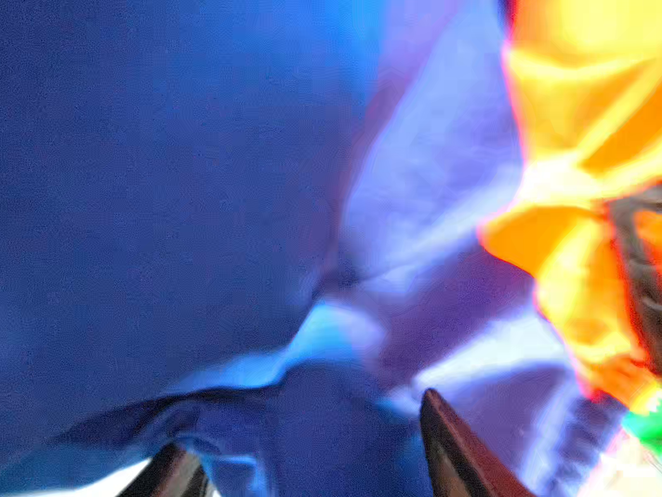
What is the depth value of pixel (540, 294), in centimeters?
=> That's 13 centimeters.
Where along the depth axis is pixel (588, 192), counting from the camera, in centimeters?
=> Its depth is about 11 centimeters.
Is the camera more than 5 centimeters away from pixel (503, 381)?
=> yes
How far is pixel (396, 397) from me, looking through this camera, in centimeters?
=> Around 10 centimeters.
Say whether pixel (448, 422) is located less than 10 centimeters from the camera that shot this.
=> yes
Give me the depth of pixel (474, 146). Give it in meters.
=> Approximately 0.09 meters.
